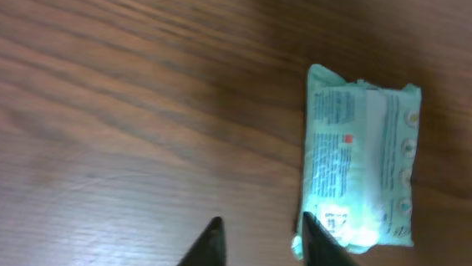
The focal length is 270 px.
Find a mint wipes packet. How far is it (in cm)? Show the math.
Position in the image: (362, 132)
Edges: (352, 251), (367, 82)
Apparent size = √((367 − 352)² + (251 − 82)²) = 170 px
True size ≈ 12.1 cm
Depth = focal length × true size / apparent size = 270 × 12.1 / 170 = 19.2 cm
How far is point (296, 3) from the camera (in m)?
0.191
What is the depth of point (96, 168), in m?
0.163
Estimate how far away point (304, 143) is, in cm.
19.4
